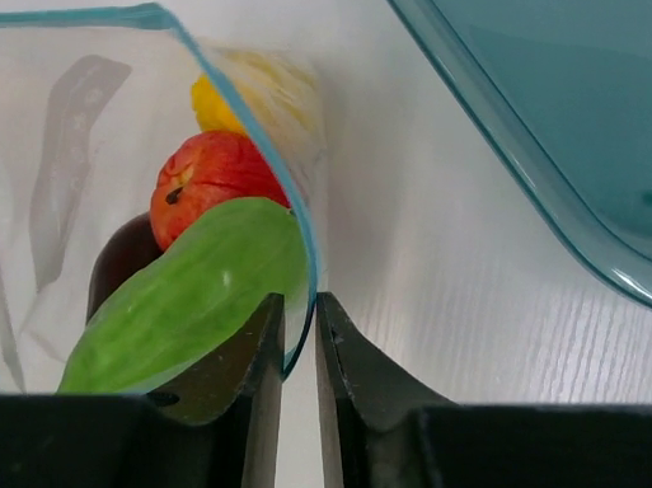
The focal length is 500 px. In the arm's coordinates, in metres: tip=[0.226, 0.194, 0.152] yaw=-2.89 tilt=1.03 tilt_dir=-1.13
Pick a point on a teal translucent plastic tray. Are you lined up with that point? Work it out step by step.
Teal translucent plastic tray: pixel (570, 36)
Going straight down, the gripper lands at: (375, 301)
Gap right in the picture ≈ 0.106 m
Gap up in the picture ≈ 0.140 m
Picture right, in the arm's axes = (cos(yaw), sin(yaw)) = (cos(-2.89), sin(-2.89)) = (-0.969, -0.249)
Picture up, in the arm's axes = (-sin(yaw), cos(yaw)) = (0.249, -0.969)
Move = gap right × picture right + gap up × picture up = 0.106 × (-0.969, -0.249) + 0.140 × (0.249, -0.969) = (-0.068, -0.162) m
Goal = tip + move = (0.226, 0.194) + (-0.068, -0.162) = (0.158, 0.032) m
Distance to move = √((-0.068)² + (-0.162)²) = 0.176 m
Lined up (within 0.02 m)? 0.176 ≥ 0.02, so no
